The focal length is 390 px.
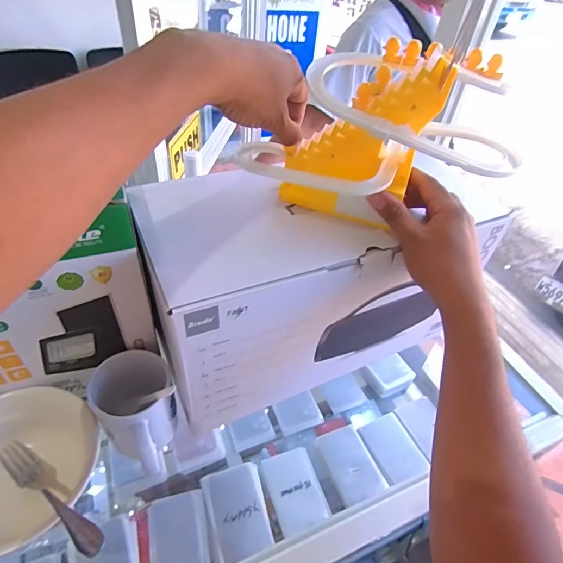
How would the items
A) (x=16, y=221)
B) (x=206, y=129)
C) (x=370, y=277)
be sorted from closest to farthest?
(x=16, y=221) → (x=370, y=277) → (x=206, y=129)

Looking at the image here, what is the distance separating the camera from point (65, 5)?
2164 millimetres

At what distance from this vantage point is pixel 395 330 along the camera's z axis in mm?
520

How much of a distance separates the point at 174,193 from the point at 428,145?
10.33 inches

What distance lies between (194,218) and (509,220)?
366mm

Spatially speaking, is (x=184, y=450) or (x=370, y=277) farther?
(x=184, y=450)

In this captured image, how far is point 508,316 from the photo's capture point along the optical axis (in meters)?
2.08

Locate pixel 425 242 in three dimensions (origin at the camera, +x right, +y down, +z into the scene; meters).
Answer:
(0.132, -0.036, 0.353)

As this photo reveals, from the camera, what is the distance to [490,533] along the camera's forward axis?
287mm

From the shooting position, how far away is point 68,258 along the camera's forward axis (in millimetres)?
340

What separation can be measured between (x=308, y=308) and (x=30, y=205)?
0.26 meters

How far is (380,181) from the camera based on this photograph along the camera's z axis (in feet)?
1.20

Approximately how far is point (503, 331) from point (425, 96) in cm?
197.2

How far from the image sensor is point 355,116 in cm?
33.8

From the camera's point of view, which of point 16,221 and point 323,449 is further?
point 323,449

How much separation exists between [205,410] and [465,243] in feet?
1.05

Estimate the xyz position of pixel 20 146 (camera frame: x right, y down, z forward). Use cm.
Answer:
(-12.8, -6.6, 18.9)

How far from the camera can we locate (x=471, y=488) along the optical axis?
1.006ft

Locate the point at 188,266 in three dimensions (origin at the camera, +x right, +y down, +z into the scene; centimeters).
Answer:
(-8.5, -1.4, 35.2)

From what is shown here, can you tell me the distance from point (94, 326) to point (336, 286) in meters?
0.26

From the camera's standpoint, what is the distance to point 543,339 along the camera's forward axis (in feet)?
6.72

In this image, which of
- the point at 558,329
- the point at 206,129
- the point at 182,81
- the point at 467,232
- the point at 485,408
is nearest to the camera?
the point at 182,81

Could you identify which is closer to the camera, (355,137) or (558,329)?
(355,137)
